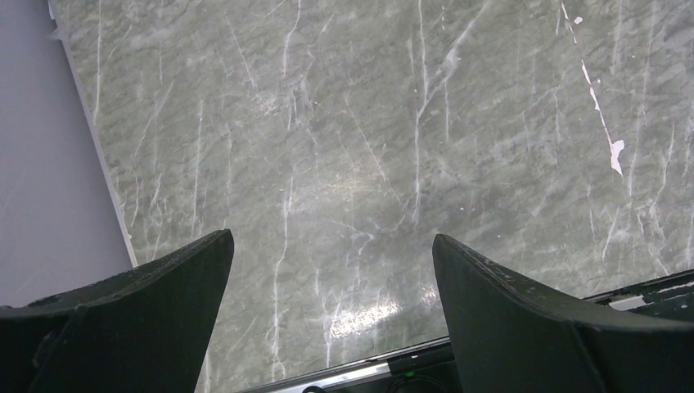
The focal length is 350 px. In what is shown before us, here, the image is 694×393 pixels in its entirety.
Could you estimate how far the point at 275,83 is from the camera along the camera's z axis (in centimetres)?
37.0

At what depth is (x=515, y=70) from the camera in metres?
0.340

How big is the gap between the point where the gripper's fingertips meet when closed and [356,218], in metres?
0.214

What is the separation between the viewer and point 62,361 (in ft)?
0.202

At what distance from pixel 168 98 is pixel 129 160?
8.3cm

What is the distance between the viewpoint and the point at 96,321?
70mm

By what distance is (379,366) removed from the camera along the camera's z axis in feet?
1.190

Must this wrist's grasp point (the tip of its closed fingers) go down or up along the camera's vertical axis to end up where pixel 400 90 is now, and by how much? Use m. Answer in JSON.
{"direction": "up", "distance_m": 0.126}

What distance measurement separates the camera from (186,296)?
10.8cm

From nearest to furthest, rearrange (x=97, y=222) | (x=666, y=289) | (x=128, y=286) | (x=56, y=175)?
(x=128, y=286), (x=666, y=289), (x=56, y=175), (x=97, y=222)

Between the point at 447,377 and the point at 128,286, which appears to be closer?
the point at 128,286

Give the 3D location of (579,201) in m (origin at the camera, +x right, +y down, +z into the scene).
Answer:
(0.223, 0.003, 0.335)

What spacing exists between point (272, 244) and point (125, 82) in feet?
0.808

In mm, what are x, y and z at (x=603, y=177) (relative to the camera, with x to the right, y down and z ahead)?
(245, -20, 332)

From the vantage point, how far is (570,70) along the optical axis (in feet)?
1.095

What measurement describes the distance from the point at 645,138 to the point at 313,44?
0.333 metres

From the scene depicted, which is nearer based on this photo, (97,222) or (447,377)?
(447,377)

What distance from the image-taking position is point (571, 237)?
1.105 feet

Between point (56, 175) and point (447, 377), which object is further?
point (56, 175)

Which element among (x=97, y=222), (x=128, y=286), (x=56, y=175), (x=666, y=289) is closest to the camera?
(x=128, y=286)

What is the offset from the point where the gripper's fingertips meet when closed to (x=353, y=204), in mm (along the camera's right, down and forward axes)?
(13, -12, 213)

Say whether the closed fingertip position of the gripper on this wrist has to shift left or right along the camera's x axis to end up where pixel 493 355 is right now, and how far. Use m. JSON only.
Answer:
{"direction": "right", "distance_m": 0.044}

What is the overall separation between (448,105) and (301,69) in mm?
154

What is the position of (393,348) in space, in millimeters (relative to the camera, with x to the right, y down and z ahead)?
(48, 153, 361)

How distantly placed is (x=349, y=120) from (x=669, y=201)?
31.0 cm

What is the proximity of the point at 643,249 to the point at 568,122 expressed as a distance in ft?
0.455

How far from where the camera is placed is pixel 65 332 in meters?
0.062
